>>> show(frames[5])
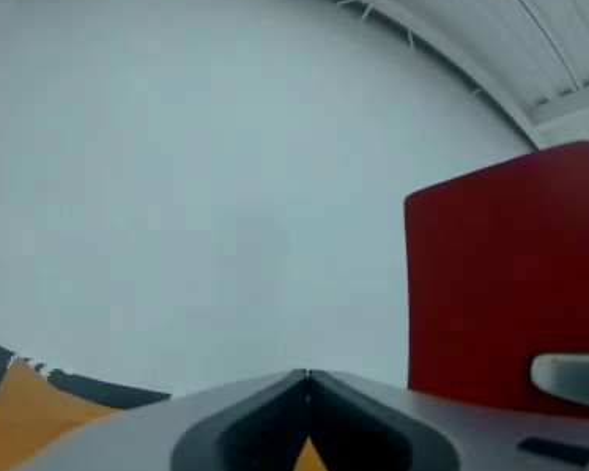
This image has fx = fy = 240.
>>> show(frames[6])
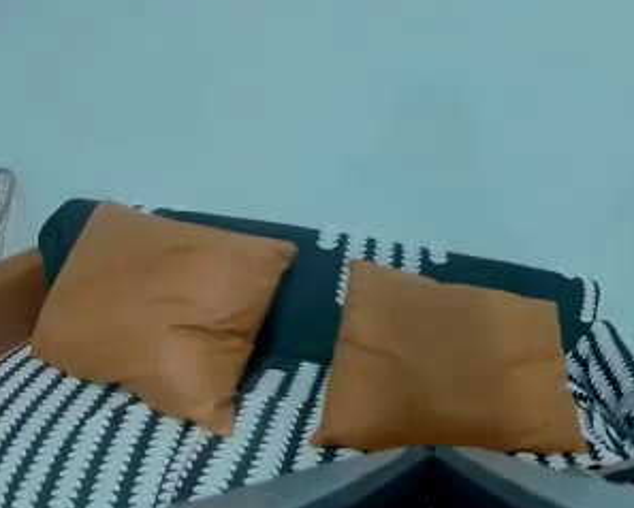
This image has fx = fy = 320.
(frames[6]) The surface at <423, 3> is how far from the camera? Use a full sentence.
From where the picture was taken, the surface at <423, 3> is about 629 millimeters away.
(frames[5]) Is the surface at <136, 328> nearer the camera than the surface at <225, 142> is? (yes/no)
yes
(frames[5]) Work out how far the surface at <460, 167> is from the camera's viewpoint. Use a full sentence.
In camera coordinates, the surface at <460, 167> has a depth of 1206 millimeters.
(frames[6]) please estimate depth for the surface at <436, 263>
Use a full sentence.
The estimated depth of the surface at <436, 263> from the camera is 726 millimeters.
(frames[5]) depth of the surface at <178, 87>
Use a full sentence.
Relative to the camera, the surface at <178, 87> sits at a depth of 788 millimeters.
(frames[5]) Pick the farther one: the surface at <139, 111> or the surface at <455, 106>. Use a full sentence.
Of the surface at <139, 111> and the surface at <455, 106>, the more remote from the camera is the surface at <455, 106>.
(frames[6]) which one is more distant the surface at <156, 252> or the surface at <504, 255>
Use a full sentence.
Comparing how far the surface at <156, 252> and the surface at <504, 255> are from the camera, the farther is the surface at <504, 255>.
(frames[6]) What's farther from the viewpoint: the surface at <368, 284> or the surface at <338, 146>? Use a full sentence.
In terms of distance to the camera, between the surface at <368, 284> and the surface at <338, 146> the larger belongs to the surface at <338, 146>.
